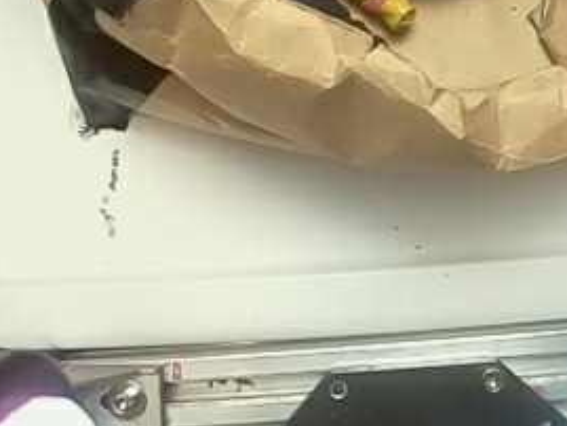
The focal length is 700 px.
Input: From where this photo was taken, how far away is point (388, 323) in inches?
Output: 11.4 in.
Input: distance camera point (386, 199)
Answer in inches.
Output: 11.4 in.
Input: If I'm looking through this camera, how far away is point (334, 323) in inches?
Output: 11.5 in.
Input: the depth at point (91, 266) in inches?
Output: 11.8 in.
